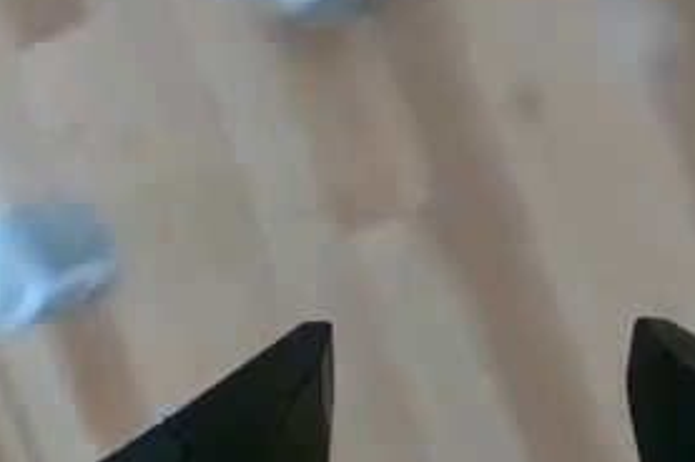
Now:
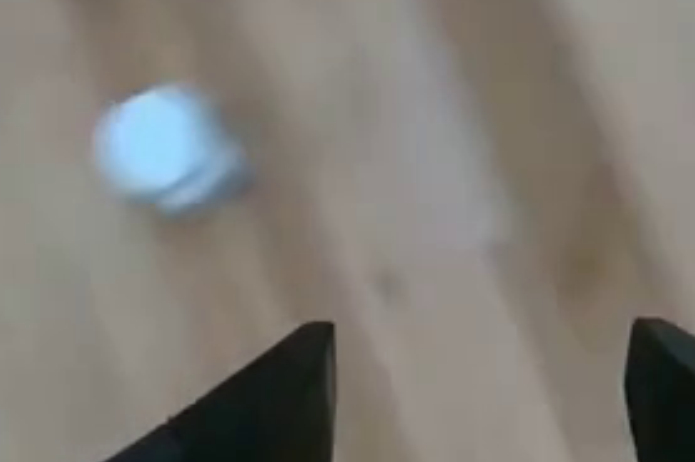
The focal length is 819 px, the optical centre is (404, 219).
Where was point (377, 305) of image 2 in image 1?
[516, 124]
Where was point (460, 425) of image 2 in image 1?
[604, 257]
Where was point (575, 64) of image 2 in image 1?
out of view
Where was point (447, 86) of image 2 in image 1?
out of view
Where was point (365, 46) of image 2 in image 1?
out of view
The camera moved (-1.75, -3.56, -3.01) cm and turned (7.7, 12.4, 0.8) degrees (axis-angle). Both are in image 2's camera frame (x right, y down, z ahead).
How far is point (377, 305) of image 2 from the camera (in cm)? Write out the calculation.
Same point in image 1: (516, 124)
Lens distortion: small
Corrected for the turn = (516, 124) rotated by (-7.7, -12.4, -0.8) degrees = (337, 235)
Shift in y = 235 - 305 = -70 px
Pixels from centre = 235 - 219 = 16 px
Depth = (focal length * move down - pixels from centre * move ahead) / shift = (819 * (-3.56) - 16 * (-3.01)) / (-70) = (-2915.64 - (-48.16)) / (-70) = -2867.48 / (-70) = 41.0 cm
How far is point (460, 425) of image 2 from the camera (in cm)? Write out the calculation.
Same point in image 1: (604, 257)
Lens distortion: small
Corrected for the turn = (604, 257) rotated by (-7.7, -12.4, -0.8) degrees = (426, 365)
Shift in y = 365 - 425 = -60 px
Pixels from centre = 365 - 219 = 146 px
Depth = (focal length * move down - pixels from centre * move ahead) / shift = (819 * (-3.56) - 146 * (-3.01)) / (-60) = (-2915.64 - (-439.46)) / (-60) = -2476.18 / (-60) = 41.3 cm
